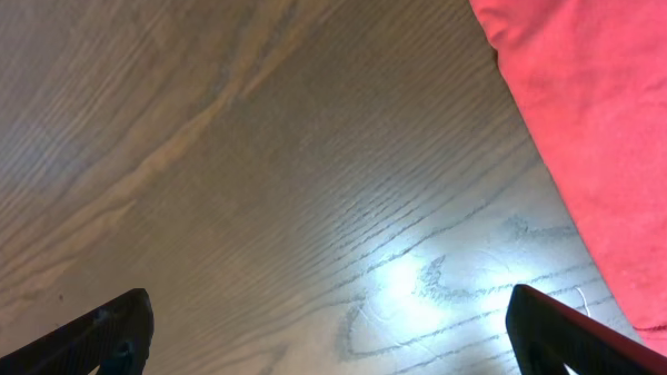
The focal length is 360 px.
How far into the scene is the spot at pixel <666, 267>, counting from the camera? About 225 mm.
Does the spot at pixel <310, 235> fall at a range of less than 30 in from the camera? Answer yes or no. Yes.
